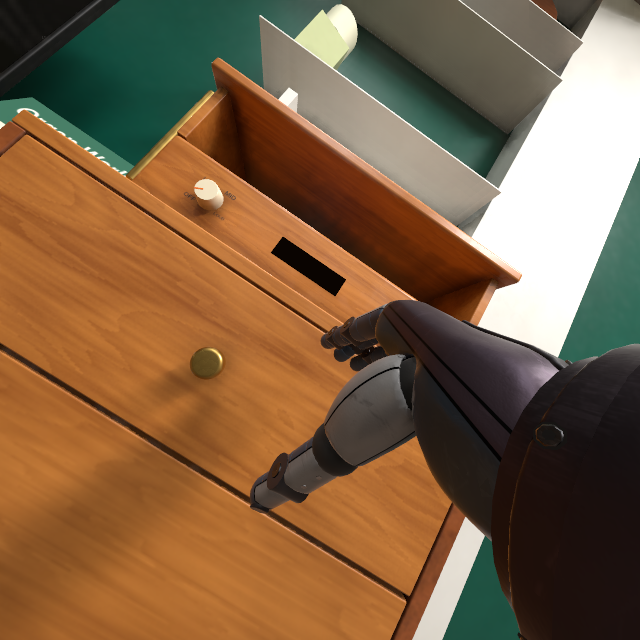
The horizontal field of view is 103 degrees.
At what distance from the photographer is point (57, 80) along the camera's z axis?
2.479ft

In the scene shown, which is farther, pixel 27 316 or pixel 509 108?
pixel 509 108

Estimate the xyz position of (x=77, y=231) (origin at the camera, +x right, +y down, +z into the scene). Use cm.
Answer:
(-23.3, -8.5, 24.1)

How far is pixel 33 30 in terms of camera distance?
0.57 m

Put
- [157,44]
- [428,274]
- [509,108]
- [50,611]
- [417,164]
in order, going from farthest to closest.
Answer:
[509,108]
[157,44]
[417,164]
[428,274]
[50,611]

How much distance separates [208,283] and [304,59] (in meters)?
0.81

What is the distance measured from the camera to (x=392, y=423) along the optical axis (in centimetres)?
7.2

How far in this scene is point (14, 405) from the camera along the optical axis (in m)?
0.21

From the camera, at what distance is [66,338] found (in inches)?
8.94

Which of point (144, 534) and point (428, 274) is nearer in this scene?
point (144, 534)

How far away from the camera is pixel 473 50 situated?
0.85 metres

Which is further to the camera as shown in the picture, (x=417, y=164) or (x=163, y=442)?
(x=417, y=164)

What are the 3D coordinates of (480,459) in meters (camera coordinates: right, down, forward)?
(0.030, 0.026, 0.047)

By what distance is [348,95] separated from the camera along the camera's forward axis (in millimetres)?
705

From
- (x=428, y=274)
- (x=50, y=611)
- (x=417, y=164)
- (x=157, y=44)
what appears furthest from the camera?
(x=157, y=44)

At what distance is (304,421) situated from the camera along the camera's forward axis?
0.813 ft

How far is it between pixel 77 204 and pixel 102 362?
0.16 metres

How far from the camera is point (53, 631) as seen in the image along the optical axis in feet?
0.65

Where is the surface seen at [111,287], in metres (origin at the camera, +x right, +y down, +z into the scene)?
(-0.198, -0.031, 0.239)

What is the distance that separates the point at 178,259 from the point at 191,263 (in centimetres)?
1.3

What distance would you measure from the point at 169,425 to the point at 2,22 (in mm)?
1015

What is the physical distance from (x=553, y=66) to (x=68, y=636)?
1727 millimetres

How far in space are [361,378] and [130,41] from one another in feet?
4.34
